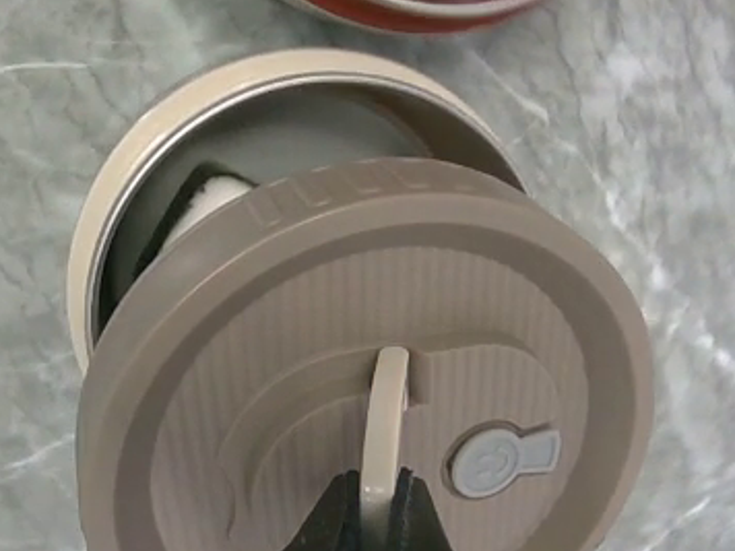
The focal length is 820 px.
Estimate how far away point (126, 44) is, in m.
0.201
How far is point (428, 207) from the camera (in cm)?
13.0
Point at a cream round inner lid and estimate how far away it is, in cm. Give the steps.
Location: (224, 397)
Endpoints: (80, 407), (649, 375)
Size in the image = sqrt((649 - 80)^2 + (407 - 375)^2) = 570 px
Physical size ≈ 10.7 cm
Distance from the camera = focal length * physical size / size in the image = 820 * 10.7 / 570 = 15.4 cm
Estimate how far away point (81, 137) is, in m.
0.206
